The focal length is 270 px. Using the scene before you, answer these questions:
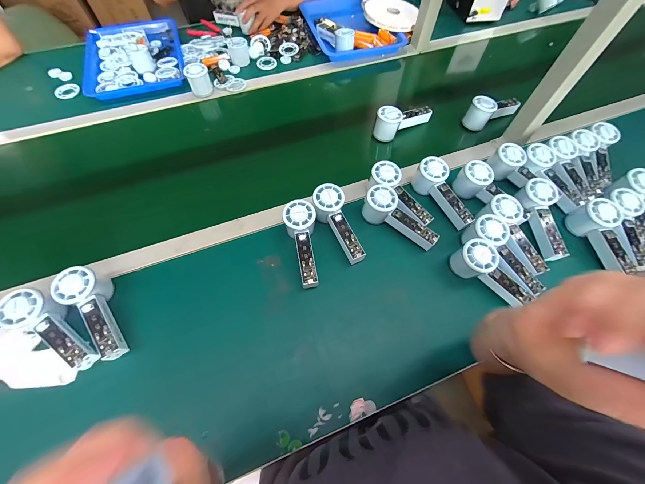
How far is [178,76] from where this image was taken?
0.739 metres

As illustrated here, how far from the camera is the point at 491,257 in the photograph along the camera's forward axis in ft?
1.458

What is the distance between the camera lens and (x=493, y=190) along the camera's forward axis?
534 millimetres

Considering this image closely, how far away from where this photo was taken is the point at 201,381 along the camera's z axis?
478 mm

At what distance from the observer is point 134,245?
1.031m

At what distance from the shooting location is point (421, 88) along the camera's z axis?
1179mm

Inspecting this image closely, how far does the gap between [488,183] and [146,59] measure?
36.06 inches

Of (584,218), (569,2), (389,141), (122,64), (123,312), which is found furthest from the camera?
(569,2)

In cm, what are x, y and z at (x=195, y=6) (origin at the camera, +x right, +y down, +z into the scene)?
(-44.0, -81.1, 93.5)

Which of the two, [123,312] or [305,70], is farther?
[305,70]

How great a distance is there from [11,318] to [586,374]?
0.633 meters

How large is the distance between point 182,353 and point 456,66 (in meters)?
1.314

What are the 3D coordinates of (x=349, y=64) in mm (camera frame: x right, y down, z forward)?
(80, -522, 797)

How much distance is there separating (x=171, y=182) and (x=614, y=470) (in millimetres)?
1296

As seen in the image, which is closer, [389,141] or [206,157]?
[389,141]

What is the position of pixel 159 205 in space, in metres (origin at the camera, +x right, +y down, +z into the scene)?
(-0.656, -0.147, 1.089)

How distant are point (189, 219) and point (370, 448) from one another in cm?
114.0

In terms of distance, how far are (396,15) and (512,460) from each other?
1061 millimetres

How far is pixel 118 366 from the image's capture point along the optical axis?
17.11 inches

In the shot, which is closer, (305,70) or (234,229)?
(234,229)

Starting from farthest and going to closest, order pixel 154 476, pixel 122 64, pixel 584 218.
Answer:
1. pixel 122 64
2. pixel 584 218
3. pixel 154 476

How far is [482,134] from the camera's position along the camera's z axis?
0.684 meters

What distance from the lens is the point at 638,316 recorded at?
0.127 metres
